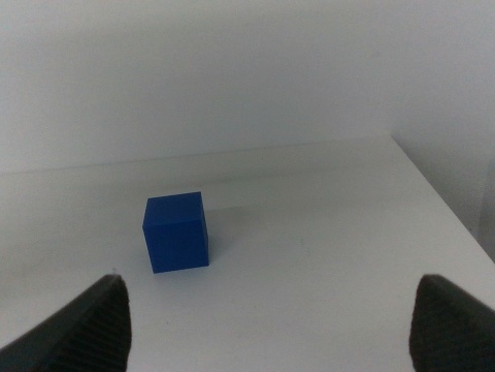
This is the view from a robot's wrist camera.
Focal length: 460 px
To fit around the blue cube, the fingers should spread 5 cm.
